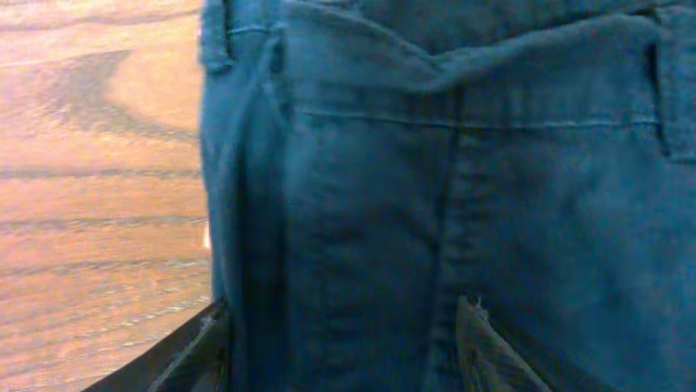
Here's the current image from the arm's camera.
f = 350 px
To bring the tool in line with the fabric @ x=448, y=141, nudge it right.
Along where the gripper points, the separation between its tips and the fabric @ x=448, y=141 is 1.9 cm.
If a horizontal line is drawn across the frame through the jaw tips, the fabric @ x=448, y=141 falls above it.
